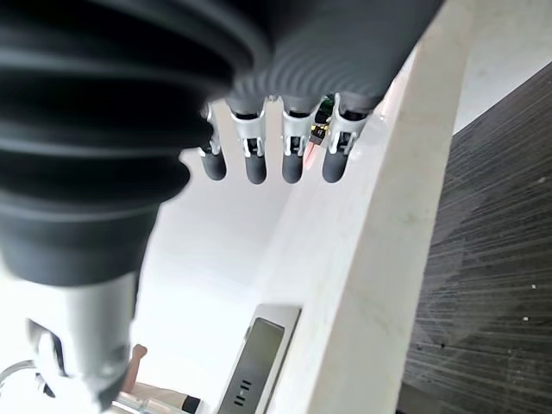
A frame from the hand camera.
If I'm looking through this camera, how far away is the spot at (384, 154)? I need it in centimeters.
18.3 cm
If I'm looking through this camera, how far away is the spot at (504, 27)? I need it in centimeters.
71.2 cm
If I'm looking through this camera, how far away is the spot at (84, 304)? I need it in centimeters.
6.6 cm
